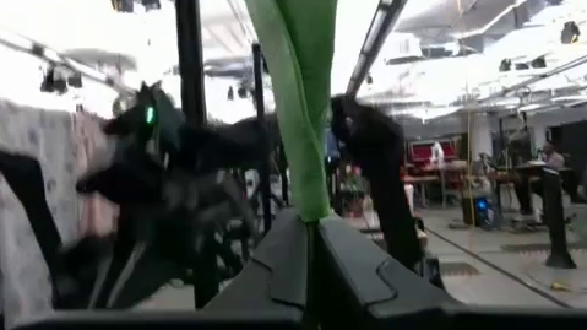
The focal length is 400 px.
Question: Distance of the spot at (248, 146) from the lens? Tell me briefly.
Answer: Around 1.3 feet.

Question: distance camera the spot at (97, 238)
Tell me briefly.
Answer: 1.1 feet or so.

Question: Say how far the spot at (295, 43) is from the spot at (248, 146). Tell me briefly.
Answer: That's roughly 1.0 feet.

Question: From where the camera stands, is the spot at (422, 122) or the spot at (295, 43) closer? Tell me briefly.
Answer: It's the spot at (295, 43).

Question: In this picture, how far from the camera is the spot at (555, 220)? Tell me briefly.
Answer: It's about 13.7 feet away.

